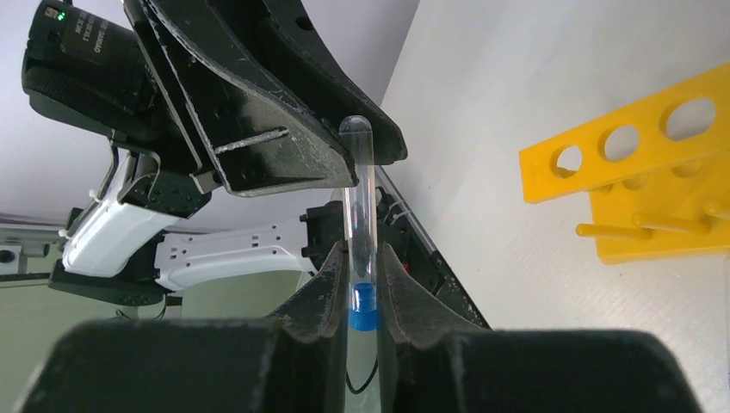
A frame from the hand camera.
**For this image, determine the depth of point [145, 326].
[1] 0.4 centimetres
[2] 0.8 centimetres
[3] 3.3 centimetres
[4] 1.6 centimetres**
3

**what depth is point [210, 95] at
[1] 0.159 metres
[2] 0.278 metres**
1

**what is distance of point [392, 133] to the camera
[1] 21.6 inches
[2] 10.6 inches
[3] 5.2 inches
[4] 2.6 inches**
3

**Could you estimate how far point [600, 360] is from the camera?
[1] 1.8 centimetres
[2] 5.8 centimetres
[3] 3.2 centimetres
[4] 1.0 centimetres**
3

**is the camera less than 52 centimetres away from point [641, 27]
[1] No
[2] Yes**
2

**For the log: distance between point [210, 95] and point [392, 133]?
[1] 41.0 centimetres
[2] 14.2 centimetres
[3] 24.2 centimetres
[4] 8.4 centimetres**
4

